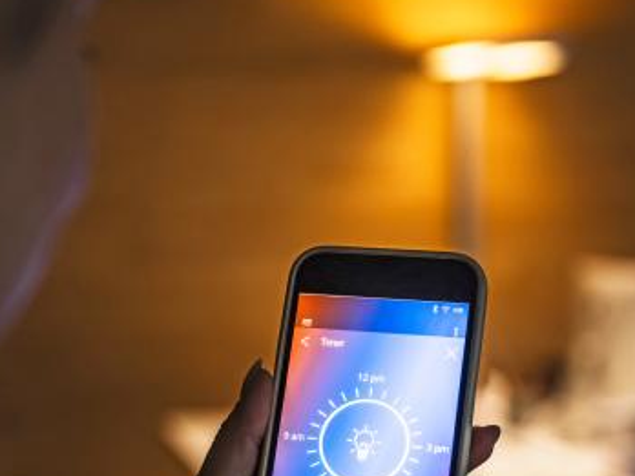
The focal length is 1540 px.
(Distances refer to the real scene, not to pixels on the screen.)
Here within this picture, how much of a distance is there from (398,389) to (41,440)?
4009 mm

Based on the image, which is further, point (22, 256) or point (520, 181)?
point (520, 181)

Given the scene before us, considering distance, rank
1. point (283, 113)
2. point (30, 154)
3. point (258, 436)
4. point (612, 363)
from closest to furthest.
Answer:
point (30, 154) < point (258, 436) < point (612, 363) < point (283, 113)

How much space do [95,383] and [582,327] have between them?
153 cm

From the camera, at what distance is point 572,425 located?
4.24 m

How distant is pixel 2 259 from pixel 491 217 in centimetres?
466

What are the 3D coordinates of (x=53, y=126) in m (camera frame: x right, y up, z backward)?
(-0.07, 0.03, -0.38)

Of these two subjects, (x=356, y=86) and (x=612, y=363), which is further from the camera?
(x=356, y=86)

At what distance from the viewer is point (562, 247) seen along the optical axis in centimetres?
508

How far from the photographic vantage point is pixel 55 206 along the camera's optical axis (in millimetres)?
393

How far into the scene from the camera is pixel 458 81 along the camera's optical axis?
15.9 ft

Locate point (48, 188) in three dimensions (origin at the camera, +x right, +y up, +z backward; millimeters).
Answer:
(-68, 13, -388)

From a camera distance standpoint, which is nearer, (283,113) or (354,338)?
(354,338)

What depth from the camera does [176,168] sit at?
4.78m

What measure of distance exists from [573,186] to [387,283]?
4.26 meters

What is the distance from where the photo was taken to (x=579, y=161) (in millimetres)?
5089

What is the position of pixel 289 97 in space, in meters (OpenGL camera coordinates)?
(-0.09, 0.44, -4.85)

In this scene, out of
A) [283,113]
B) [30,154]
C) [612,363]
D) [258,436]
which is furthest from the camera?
[283,113]

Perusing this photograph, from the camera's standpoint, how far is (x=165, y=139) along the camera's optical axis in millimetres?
4766

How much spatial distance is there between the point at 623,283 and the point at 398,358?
3173mm

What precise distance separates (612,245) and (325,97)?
3.50ft

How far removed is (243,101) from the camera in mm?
4819

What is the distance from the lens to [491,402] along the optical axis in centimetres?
436
